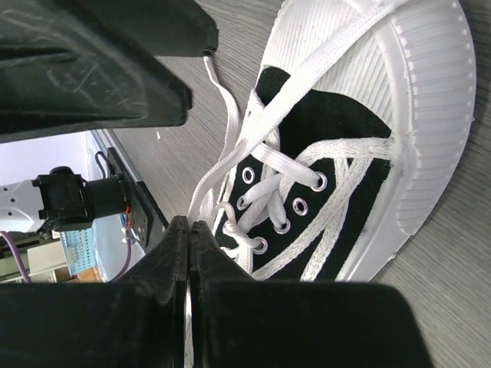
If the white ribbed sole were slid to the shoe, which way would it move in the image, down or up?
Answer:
down
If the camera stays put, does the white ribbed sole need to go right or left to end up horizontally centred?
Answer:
left
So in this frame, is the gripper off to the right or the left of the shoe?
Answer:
left
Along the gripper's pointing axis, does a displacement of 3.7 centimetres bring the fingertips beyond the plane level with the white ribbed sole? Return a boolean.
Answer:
true
